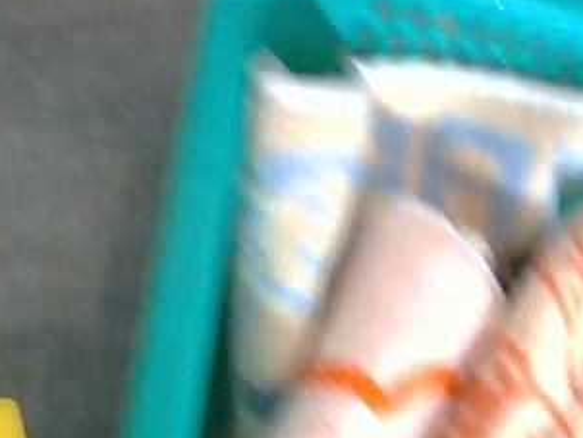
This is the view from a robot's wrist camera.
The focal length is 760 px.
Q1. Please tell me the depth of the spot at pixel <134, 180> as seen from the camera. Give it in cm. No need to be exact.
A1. The depth is 28 centimeters.

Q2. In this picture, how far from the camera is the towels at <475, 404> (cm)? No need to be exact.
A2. Looks like 21 centimeters.

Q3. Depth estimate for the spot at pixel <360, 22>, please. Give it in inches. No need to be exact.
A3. Its depth is about 9 inches.

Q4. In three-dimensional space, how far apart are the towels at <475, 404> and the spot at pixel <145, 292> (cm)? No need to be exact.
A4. roughly 12 centimeters

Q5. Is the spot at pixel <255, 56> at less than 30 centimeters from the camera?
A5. Yes.

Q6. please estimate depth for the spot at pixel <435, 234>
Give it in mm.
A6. Around 217 millimeters.

